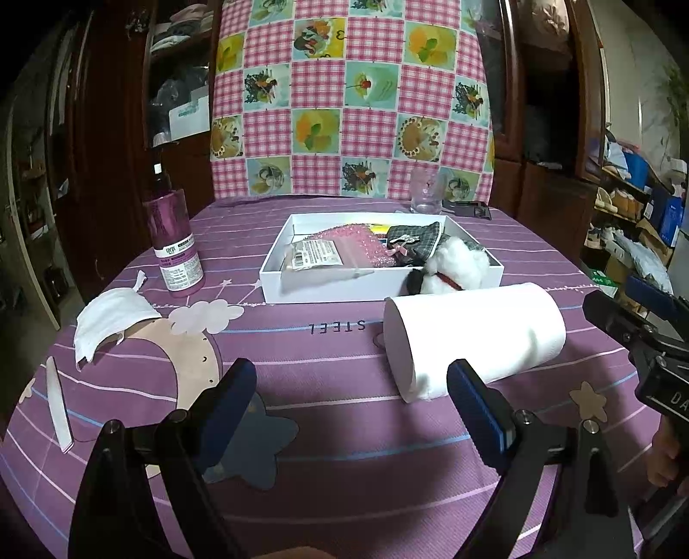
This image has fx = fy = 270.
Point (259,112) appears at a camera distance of 51.5 cm.
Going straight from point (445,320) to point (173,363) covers 23.5 cm.
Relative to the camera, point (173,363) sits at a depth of 19.8 cm.
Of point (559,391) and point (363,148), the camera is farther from point (363,148).
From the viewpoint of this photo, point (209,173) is 62.1 cm away.
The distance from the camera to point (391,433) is 15.5 cm.
